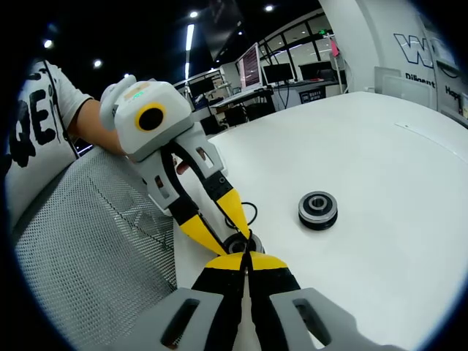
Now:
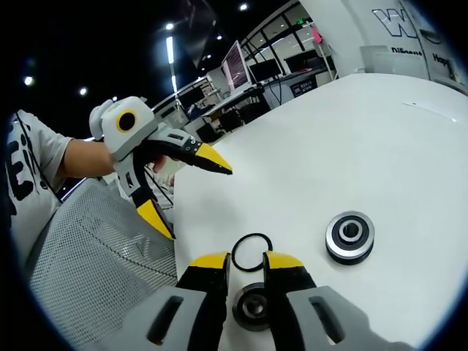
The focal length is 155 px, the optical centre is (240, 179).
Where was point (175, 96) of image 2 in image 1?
[185, 83]
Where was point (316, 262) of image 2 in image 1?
[289, 225]
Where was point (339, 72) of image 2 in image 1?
[350, 87]
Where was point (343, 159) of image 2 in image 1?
[326, 158]
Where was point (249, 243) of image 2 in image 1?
hidden
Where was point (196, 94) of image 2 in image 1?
[206, 85]
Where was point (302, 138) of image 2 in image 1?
[296, 139]
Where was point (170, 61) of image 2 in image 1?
[187, 48]
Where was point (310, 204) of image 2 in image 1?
[291, 186]
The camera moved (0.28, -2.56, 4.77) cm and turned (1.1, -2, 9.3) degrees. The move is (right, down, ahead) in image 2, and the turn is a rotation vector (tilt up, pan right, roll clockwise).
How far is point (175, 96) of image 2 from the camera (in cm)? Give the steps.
In image 1: (185, 83)
Lens distortion: too large to triangulate
Estimated depth ≈ 423.3 cm
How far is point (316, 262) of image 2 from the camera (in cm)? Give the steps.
In image 1: (289, 225)
Lens distortion: too large to triangulate
Estimated depth ≈ 10.4 cm
